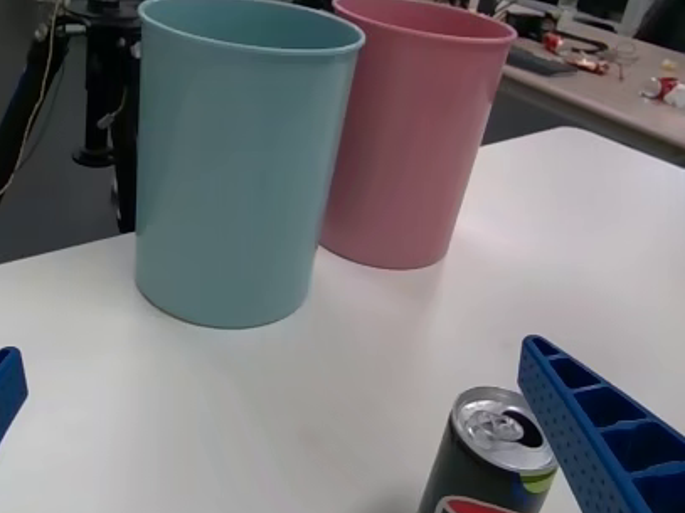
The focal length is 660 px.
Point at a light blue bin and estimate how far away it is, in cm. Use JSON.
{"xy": [234, 158], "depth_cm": 44.0}
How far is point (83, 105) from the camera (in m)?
3.322
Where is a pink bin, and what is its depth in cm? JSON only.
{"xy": [409, 130], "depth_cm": 55.4}
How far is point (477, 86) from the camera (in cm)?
54.7
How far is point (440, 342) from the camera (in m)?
0.527
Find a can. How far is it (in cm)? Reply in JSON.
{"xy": [482, 500], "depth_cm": 29.8}
